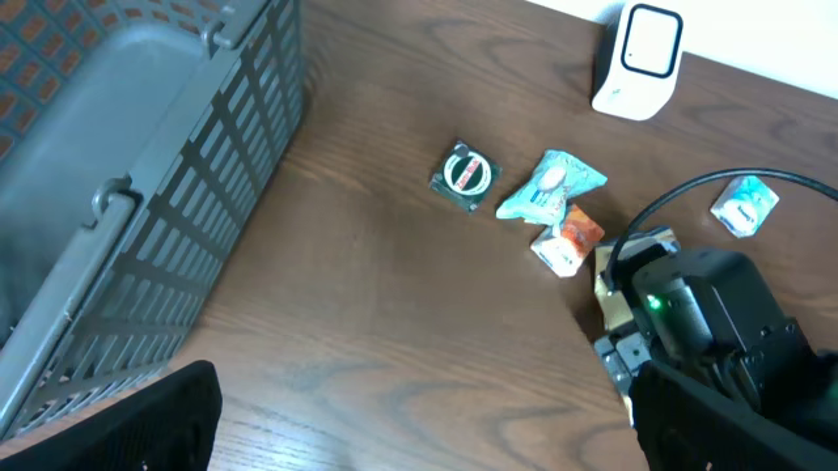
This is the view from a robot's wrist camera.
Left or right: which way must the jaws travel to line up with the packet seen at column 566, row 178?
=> From what I can see, right.
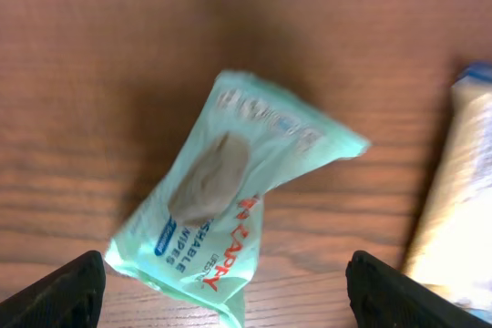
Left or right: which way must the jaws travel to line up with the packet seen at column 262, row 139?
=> From what I can see, right.
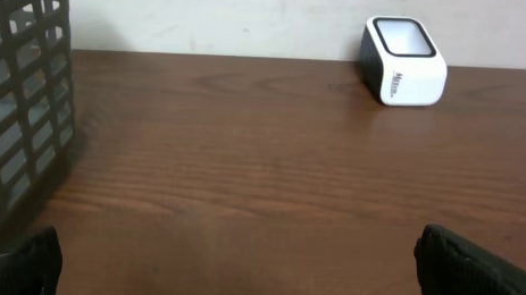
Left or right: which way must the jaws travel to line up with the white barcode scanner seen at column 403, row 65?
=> From what I can see, right.
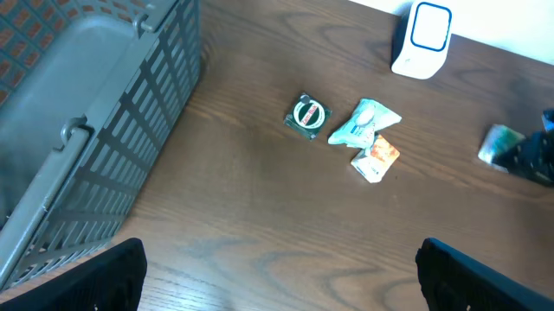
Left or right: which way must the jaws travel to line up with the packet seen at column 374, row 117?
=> From what I can see, right.
